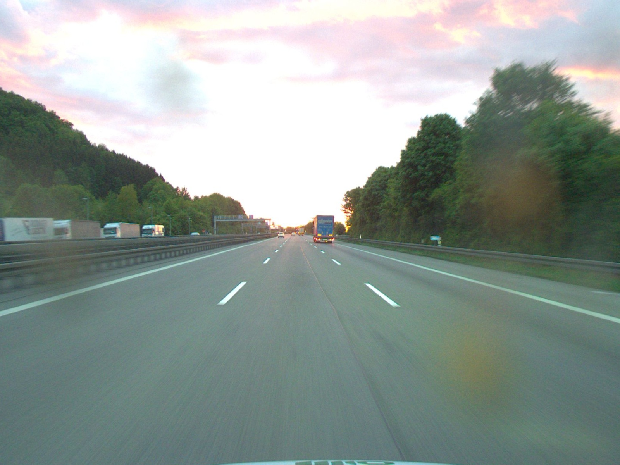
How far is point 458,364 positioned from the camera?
25.1 feet

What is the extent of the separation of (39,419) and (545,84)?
40.7m

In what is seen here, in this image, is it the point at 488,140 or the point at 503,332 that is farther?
the point at 488,140

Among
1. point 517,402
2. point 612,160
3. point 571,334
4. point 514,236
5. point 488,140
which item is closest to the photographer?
point 517,402

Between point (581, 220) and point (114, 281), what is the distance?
21.9 meters

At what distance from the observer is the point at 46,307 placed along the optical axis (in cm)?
1249

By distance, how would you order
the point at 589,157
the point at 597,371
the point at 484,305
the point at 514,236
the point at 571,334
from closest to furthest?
1. the point at 597,371
2. the point at 571,334
3. the point at 484,305
4. the point at 589,157
5. the point at 514,236

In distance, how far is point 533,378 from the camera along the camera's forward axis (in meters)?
6.82

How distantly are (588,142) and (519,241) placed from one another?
23.3ft

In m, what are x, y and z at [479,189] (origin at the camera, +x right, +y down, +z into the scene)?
(13.14, -3.17, 48.33)

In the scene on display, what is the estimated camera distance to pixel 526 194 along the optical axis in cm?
4022

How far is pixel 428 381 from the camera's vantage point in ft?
22.0

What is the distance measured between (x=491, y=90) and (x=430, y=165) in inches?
749

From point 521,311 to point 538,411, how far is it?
7585 mm

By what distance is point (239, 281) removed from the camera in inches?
782

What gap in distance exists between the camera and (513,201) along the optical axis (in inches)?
1563

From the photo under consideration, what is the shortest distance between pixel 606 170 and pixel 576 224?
114 inches

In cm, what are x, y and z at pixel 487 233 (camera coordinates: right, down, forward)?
(1227, 4, 4323)

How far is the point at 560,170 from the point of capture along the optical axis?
32113mm

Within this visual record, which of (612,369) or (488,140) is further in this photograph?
(488,140)

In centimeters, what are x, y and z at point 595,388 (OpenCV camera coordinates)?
(297, 154, 652)

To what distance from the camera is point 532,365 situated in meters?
7.61

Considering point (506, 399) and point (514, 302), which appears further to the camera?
point (514, 302)
